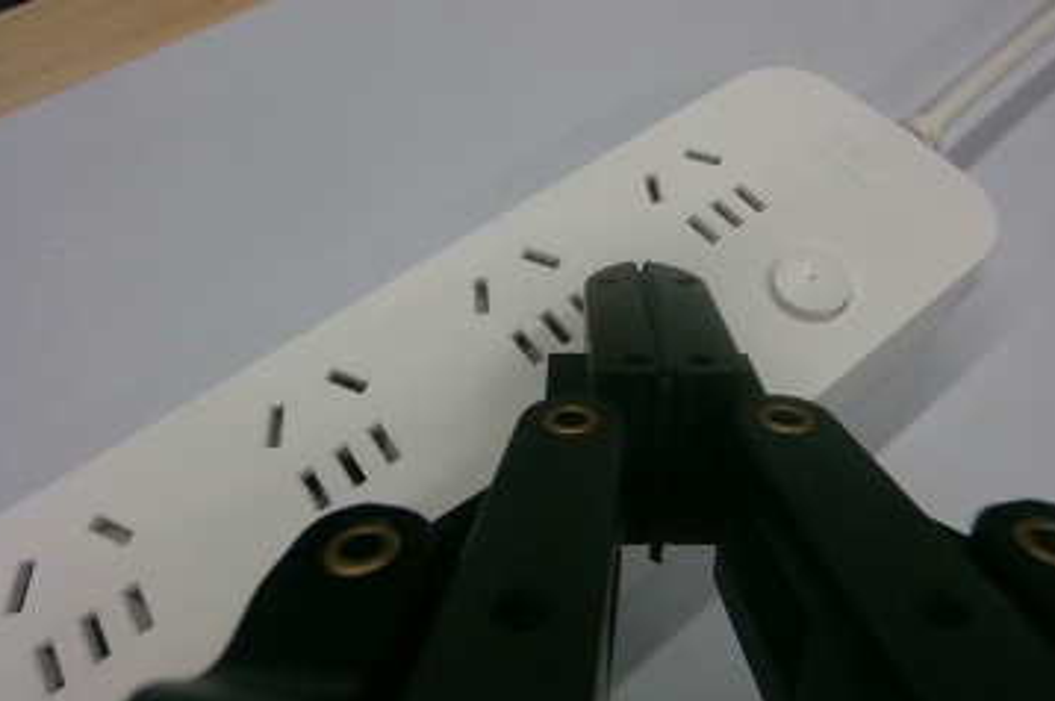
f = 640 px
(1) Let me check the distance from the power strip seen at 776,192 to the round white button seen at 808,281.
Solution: 2.4 cm.
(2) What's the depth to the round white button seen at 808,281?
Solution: 11.9 cm.
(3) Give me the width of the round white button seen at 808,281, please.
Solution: 1.5 cm.
